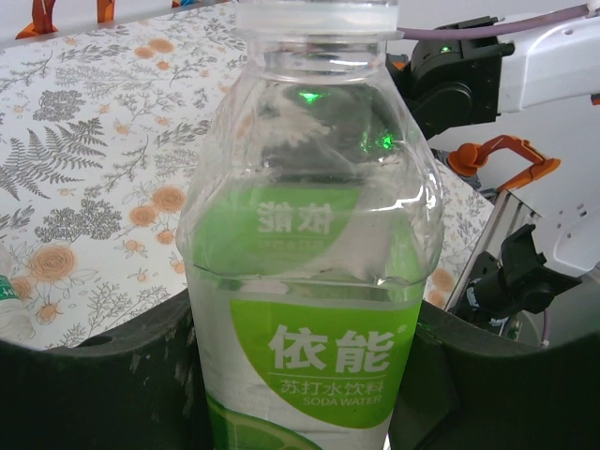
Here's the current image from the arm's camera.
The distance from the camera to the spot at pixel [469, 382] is 6.2 cm.
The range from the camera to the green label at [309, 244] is 7.5 cm.
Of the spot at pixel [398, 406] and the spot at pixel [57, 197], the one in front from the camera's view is the spot at pixel [398, 406].
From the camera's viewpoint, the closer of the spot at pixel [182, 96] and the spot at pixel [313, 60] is the spot at pixel [313, 60].
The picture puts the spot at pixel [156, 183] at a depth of 47.5 cm.
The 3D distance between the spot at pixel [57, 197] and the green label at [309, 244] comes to 44.4 cm.
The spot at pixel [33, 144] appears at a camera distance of 44.5 cm.
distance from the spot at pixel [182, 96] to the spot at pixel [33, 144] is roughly 22.3 cm
